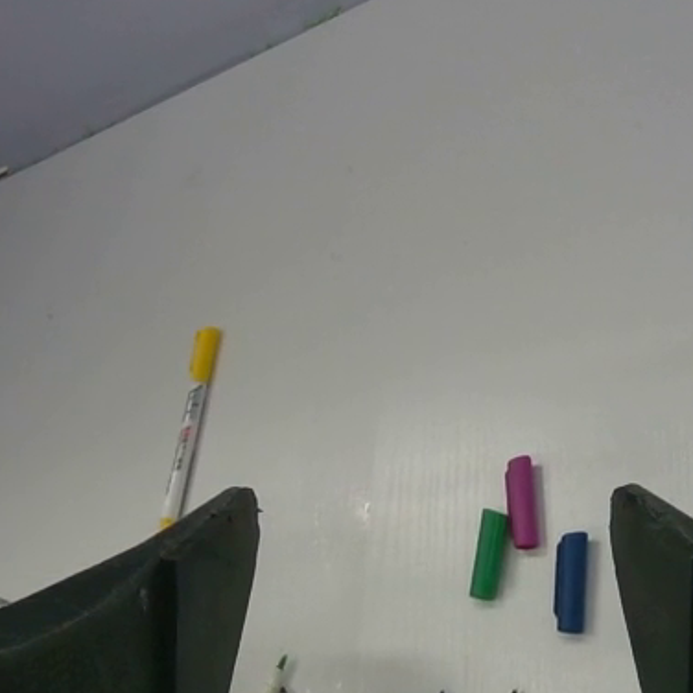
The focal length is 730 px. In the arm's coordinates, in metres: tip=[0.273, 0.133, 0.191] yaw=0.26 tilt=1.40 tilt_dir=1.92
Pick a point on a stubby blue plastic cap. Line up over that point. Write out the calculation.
Stubby blue plastic cap: at (575, 544)
Going straight down, the gripper lands at: (656, 644)
Offset right in the picture: about -0.025 m
Offset up in the picture: about 0.042 m
Picture right, in the arm's axes = (cos(yaw), sin(yaw)) = (cos(0.26), sin(0.26)) = (0.966, 0.257)
Picture up, in the arm's axes = (-sin(yaw), cos(yaw)) = (-0.257, 0.966)
Move = offset right * picture right + offset up * picture up = -0.025 * (0.966, 0.257) + 0.042 * (-0.257, 0.966) = (-0.035, 0.034) m
New position = tip + move = (0.273, 0.133) + (-0.035, 0.034) = (0.238, 0.167) m
Length of the move = sqrt((-0.035)^2 + 0.034^2) = 0.049 m
Lined up before moving (within 0.02 m)? 0.049 >= 0.02, so no
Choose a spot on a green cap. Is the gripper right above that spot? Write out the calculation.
Green cap: at (493, 526)
Going straight down, the gripper lands at: (656, 644)
Offset right in the picture: about -0.063 m
Offset up in the picture: about 0.056 m
Picture right, in the arm's axes = (cos(yaw), sin(yaw)) = (cos(0.26), sin(0.26)) = (0.966, 0.257)
Picture up, in the arm's axes = (-sin(yaw), cos(yaw)) = (-0.257, 0.966)
Move = offset right * picture right + offset up * picture up = -0.063 * (0.966, 0.257) + 0.056 * (-0.257, 0.966) = (-0.075, 0.038) m
New position = tip + move = (0.273, 0.133) + (-0.075, 0.038) = (0.198, 0.171) m
Length of the move = sqrt((-0.075)^2 + 0.038^2) = 0.084 m
Lined up (within 0.02 m)? 0.084 >= 0.02, so no
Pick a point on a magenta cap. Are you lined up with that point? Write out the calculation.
Magenta cap: at (522, 489)
Going straight down, the gripper lands at: (656, 644)
Offset right in the picture: about -0.047 m
Offset up in the picture: about 0.071 m
Picture right, in the arm's axes = (cos(yaw), sin(yaw)) = (cos(0.26), sin(0.26)) = (0.966, 0.257)
Picture up, in the arm's axes = (-sin(yaw), cos(yaw)) = (-0.257, 0.966)
Move = offset right * picture right + offset up * picture up = -0.047 * (0.966, 0.257) + 0.071 * (-0.257, 0.966) = (-0.064, 0.057) m
New position = tip + move = (0.273, 0.133) + (-0.064, 0.057) = (0.209, 0.190) m
Length of the move = sqrt((-0.064)^2 + 0.057^2) = 0.086 m
Lined up (within 0.02 m)? 0.086 >= 0.02, so no
